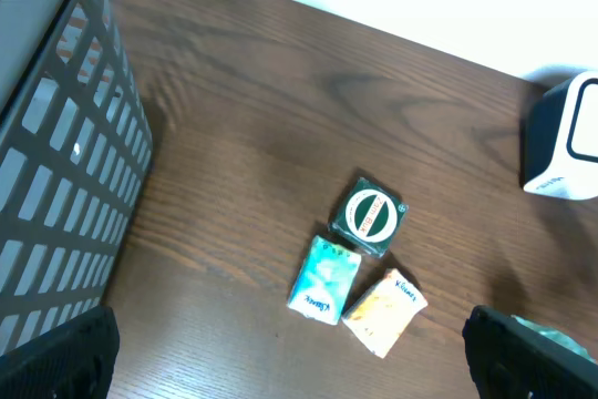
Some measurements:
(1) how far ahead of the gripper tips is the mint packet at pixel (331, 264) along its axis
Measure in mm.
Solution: The mint packet at pixel (331, 264): 220 mm.
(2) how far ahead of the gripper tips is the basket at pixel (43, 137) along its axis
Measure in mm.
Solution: The basket at pixel (43, 137): 90 mm.
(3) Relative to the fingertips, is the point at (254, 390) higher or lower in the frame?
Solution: The point at (254, 390) is lower in the frame.
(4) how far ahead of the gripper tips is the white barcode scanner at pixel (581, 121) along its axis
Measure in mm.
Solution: The white barcode scanner at pixel (581, 121): 299 mm.
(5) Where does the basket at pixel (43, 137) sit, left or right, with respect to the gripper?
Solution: Left, as far as I can tell.
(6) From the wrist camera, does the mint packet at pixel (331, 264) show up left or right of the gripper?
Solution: That's right.
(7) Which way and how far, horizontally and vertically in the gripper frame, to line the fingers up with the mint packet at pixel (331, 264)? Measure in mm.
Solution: It's 43 mm right and 141 mm down.
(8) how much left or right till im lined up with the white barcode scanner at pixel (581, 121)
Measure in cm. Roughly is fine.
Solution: Maybe 31 cm right.
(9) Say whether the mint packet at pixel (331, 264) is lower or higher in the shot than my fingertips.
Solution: In the shot, the mint packet at pixel (331, 264) appears higher than the fingertips.
